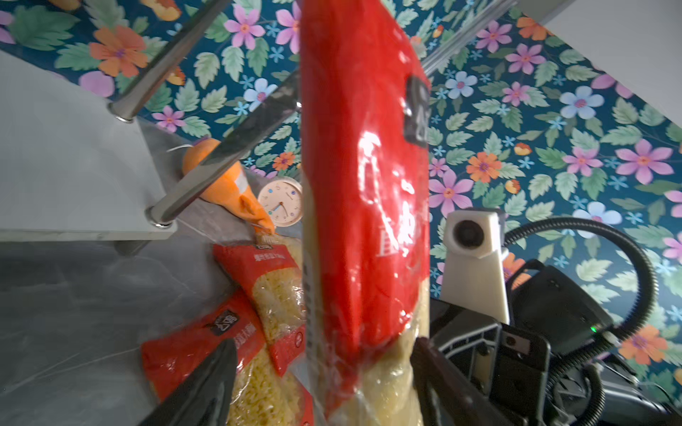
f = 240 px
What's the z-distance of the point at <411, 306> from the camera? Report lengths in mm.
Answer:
95 mm.
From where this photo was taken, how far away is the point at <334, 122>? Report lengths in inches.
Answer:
2.9 in.
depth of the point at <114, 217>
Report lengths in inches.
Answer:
9.4 in.
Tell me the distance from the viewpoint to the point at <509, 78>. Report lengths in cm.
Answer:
71.0 cm.
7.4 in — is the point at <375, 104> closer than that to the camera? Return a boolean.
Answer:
True
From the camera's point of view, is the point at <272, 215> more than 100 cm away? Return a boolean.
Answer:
False
